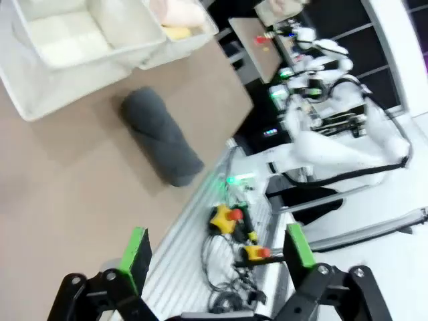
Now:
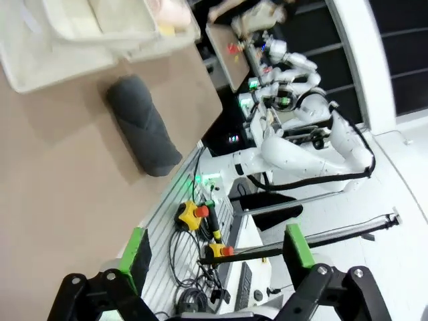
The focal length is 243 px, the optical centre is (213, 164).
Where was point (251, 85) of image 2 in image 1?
[282, 76]
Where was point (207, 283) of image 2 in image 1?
[243, 285]
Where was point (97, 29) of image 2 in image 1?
[104, 43]
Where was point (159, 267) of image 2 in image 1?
[191, 272]
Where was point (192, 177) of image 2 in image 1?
[223, 179]
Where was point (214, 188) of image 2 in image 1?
[247, 188]
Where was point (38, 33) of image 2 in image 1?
[34, 63]
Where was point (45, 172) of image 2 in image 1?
[61, 196]
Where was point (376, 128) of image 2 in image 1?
[414, 110]
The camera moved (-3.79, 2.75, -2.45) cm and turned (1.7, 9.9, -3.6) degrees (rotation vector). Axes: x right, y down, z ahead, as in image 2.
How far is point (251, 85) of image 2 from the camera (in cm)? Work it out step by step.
In image 1: (282, 76)
Lens distortion: too large to triangulate
Estimated depth ~ 252.1 cm
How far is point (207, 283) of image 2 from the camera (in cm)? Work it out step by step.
In image 1: (243, 285)
Lens distortion: too large to triangulate
Estimated depth ~ 83.0 cm
